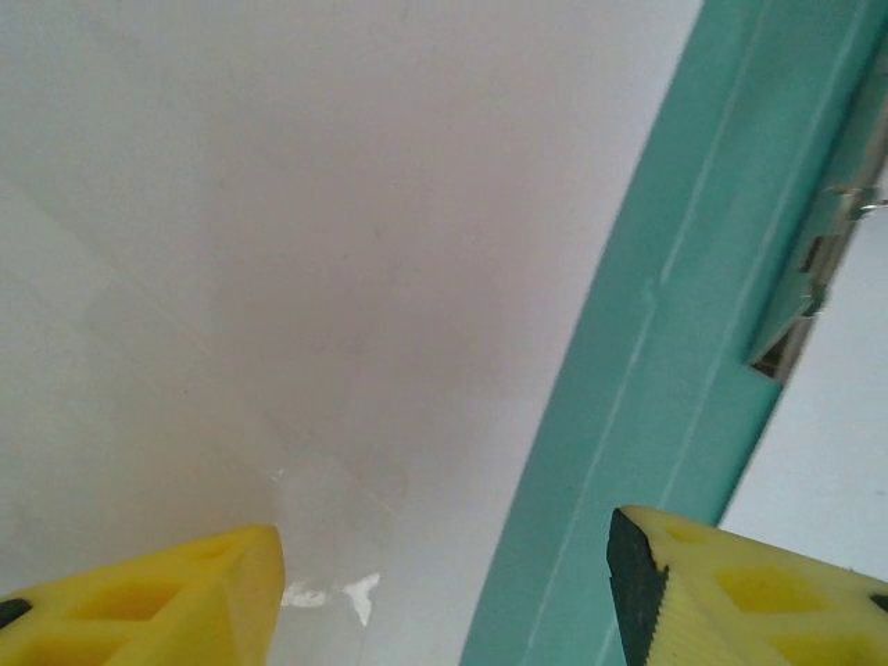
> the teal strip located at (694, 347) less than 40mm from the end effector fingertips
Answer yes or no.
no
